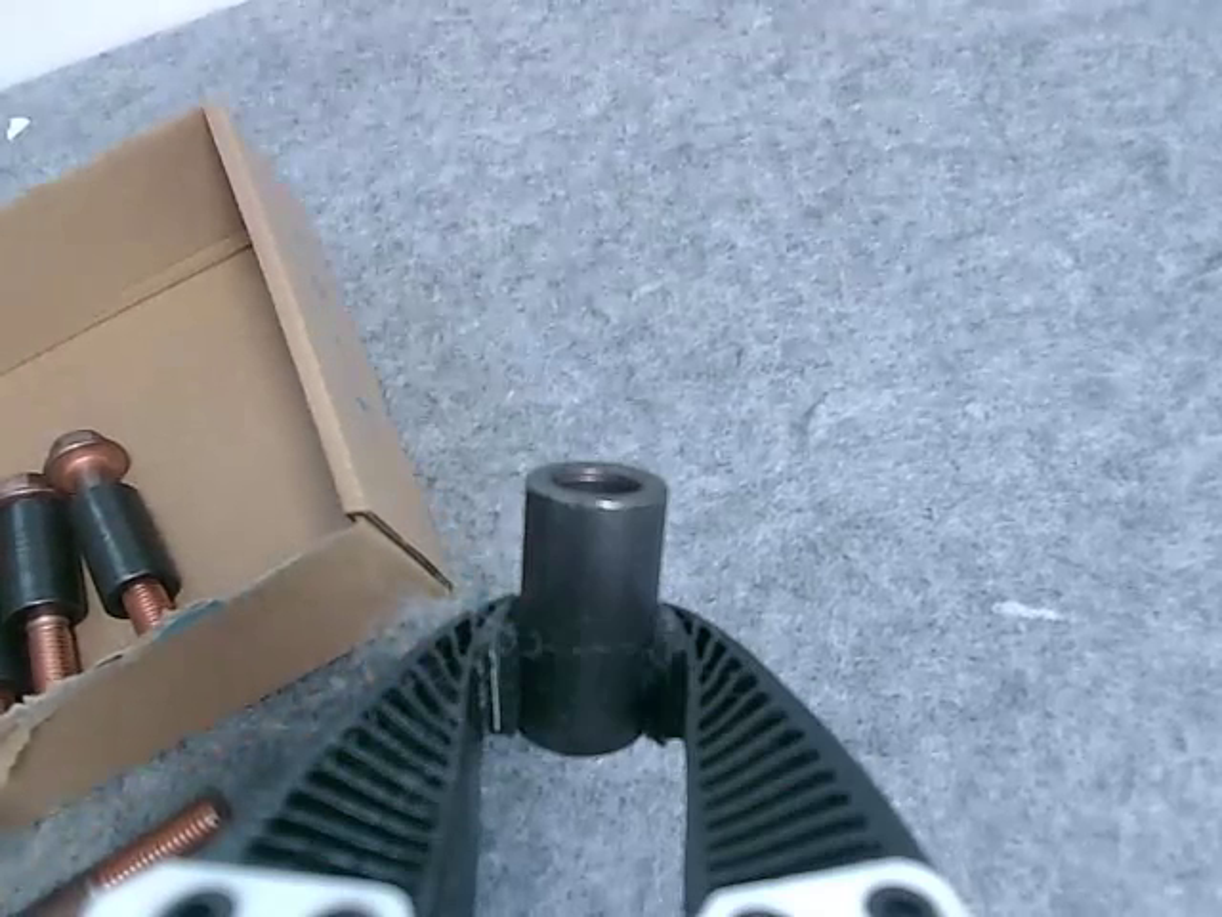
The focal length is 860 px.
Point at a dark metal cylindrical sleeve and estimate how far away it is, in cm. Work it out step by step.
Location: (596, 516)
Opposite edges: (577, 754), (596, 464)
Apparent size = sqrt((596 - 577)**2 + (754 - 464)**2) = 291 px
Physical size ~ 4.0 cm
Distance from the camera = focal length * physical size / apparent size = 860 * 4.0 / 291 = 11.8 cm
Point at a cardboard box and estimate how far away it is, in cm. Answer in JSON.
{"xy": [176, 323], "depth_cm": 27.8}
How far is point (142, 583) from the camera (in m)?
0.218
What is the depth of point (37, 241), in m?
0.258
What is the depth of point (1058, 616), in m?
0.187
